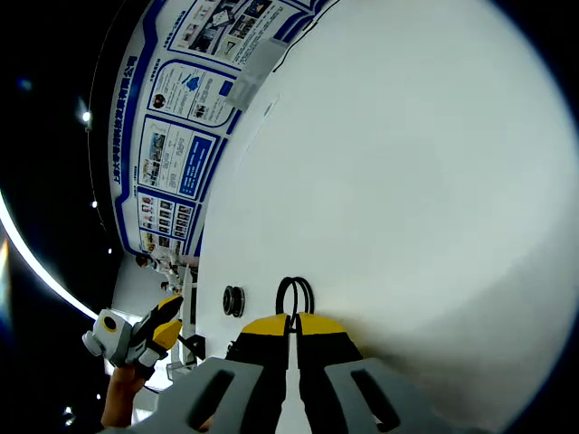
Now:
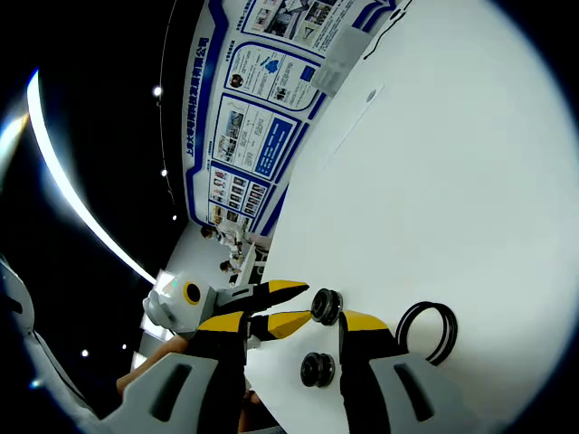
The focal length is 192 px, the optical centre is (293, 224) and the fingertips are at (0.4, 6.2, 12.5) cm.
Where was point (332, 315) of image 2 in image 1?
[236, 307]
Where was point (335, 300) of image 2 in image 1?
[237, 294]
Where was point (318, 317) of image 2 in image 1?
[227, 310]
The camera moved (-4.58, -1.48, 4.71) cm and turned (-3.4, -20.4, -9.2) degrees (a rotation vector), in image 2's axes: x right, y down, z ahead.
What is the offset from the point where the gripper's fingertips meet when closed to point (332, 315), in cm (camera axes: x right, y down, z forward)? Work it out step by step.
Match in image 1: (236, 307)
Lens distortion: too large to triangulate
Estimated depth ≈ 18.9 cm
Right of the camera ≈ 4.3 cm
Down from the camera ≈ 9.9 cm
From the fingertips = (right, down, depth) - fingertips = (4.3, 9.9, 18.9) - (0.4, 6.2, 12.5) = (3.9, 3.7, 6.4) cm
If I closed now, would that point be between the fingertips? no
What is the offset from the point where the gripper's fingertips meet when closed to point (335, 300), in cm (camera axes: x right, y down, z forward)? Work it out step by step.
Match in image 1: (237, 294)
Lens distortion: too large to triangulate
Estimated depth ≈ 19.4 cm
Right of the camera ≈ 4.6 cm
Down from the camera ≈ 8.4 cm
From the fingertips = (right, down, depth) - fingertips = (4.6, 8.4, 19.4) - (0.4, 6.2, 12.5) = (4.2, 2.2, 6.9) cm
If I closed now, would that point be between the fingertips? no
